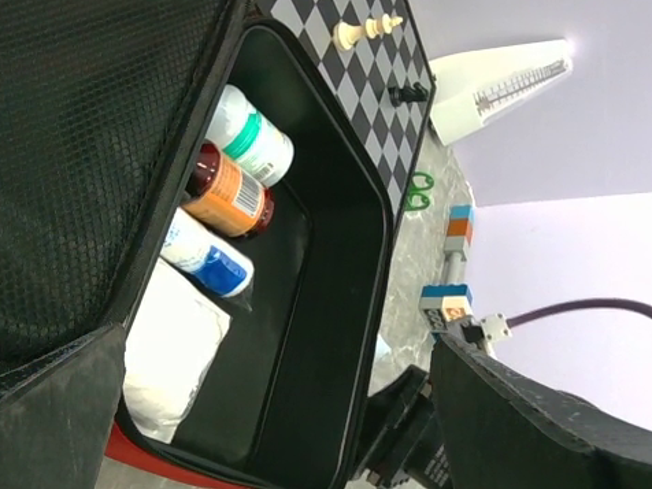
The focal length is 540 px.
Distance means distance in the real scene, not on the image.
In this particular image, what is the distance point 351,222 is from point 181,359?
0.211 m

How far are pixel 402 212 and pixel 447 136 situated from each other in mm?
245

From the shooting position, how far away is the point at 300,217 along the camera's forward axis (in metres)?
0.475

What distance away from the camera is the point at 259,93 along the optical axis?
14.31 inches

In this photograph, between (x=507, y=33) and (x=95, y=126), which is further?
(x=507, y=33)

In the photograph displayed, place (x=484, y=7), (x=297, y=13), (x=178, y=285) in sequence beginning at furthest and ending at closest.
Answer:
1. (x=484, y=7)
2. (x=297, y=13)
3. (x=178, y=285)

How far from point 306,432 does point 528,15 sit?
0.632 metres

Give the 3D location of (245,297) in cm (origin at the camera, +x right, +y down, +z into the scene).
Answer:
(-5.8, 3.9, 38.3)

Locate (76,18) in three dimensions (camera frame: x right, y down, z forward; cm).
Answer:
(-9.9, -9.0, 21.2)

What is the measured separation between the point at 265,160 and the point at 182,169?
13.2 centimetres

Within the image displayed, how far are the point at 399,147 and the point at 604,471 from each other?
2.015 ft

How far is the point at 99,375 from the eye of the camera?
125 mm

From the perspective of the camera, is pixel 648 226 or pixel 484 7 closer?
pixel 484 7

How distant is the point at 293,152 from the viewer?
417 mm

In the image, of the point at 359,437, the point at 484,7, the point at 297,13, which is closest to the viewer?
the point at 359,437

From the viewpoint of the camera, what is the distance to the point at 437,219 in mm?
851

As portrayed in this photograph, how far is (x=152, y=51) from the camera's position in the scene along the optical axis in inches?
9.34

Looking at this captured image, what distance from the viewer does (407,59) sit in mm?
703

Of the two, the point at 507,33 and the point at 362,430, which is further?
the point at 507,33

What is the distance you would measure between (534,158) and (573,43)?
228 millimetres

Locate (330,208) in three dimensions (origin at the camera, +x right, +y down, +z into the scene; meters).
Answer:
(0.004, -0.030, 0.471)

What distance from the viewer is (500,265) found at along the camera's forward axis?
3.281 feet

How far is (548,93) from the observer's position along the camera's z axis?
0.837 m
